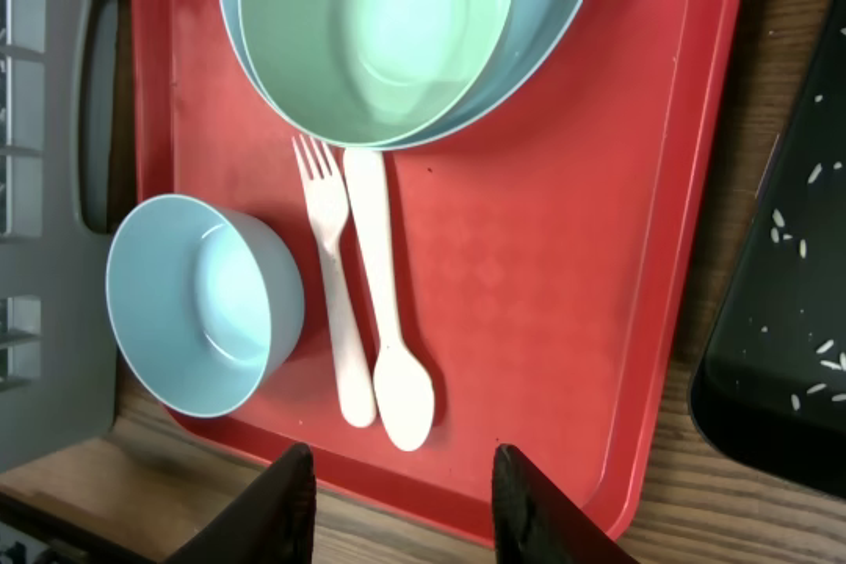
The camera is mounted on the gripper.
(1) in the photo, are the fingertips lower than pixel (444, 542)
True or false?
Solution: False.
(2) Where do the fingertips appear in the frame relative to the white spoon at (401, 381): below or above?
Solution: In the frame, the fingertips are below the white spoon at (401, 381).
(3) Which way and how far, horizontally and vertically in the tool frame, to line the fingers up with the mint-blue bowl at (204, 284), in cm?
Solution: The in-plane displacement from the gripper axis to the mint-blue bowl at (204, 284) amounts to 12.6 cm left and 6.3 cm down.
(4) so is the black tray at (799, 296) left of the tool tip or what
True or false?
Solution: False
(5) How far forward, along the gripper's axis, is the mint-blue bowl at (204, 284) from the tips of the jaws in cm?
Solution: The forward offset of the mint-blue bowl at (204, 284) from the gripper's fingertips along the tool axis is 21.6 cm.
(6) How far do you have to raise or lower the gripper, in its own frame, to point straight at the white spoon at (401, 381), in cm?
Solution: The up/down offset of the white spoon at (401, 381) from the tool axis, in the gripper frame, is 8.4 cm down.
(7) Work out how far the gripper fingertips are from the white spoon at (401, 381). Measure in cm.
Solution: Distance from the fingertips to the white spoon at (401, 381): 16.7 cm.
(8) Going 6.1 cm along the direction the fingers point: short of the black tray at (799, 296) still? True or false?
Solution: True
